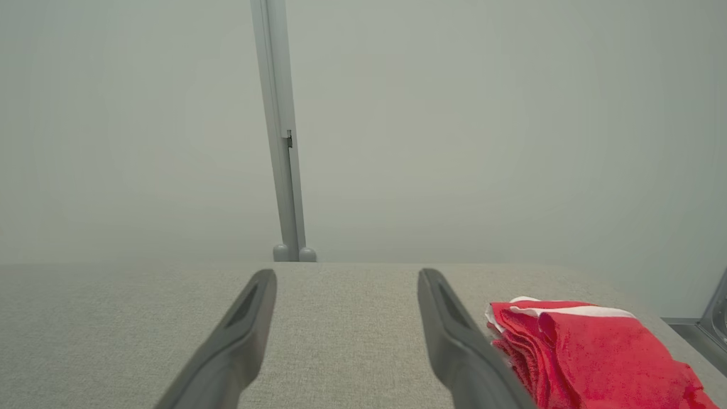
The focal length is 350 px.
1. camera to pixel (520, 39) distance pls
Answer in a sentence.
The camera sees pixel (520, 39) at a depth of 65cm.
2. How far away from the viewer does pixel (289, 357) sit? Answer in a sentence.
Measured from the camera, pixel (289, 357) is 30cm away.
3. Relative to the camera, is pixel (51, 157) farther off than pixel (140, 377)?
Yes
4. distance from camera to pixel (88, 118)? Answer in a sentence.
The depth of pixel (88, 118) is 73cm.
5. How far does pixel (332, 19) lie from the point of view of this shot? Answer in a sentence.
The camera is separated from pixel (332, 19) by 65cm.
